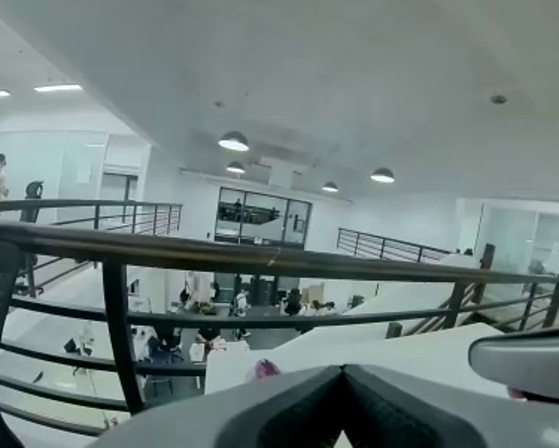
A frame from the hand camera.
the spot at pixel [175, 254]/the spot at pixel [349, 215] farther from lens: the spot at pixel [349, 215]
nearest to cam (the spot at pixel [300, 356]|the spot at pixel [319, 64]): the spot at pixel [300, 356]
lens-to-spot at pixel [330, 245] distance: 6.08 meters
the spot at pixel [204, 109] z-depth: 3.93 meters
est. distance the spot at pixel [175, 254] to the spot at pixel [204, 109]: 4.09 meters
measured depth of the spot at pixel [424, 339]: 0.59 meters
